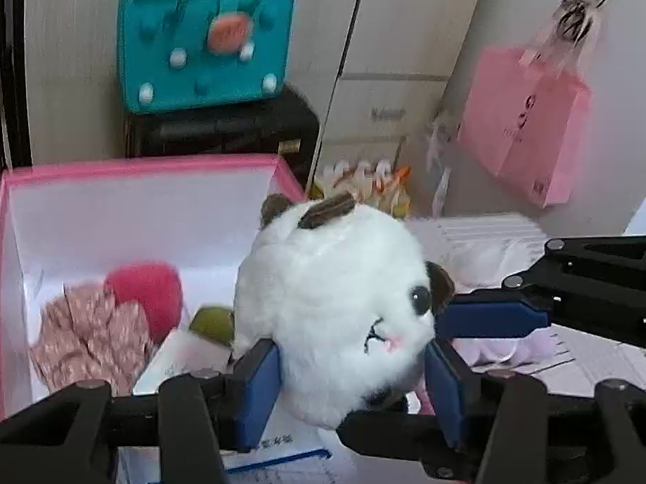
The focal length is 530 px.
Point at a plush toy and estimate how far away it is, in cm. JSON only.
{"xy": [334, 280], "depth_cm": 14.8}
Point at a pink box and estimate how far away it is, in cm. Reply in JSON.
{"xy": [69, 224], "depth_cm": 33.8}
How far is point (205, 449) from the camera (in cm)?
7.6
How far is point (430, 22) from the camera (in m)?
1.21
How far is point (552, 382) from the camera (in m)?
0.44
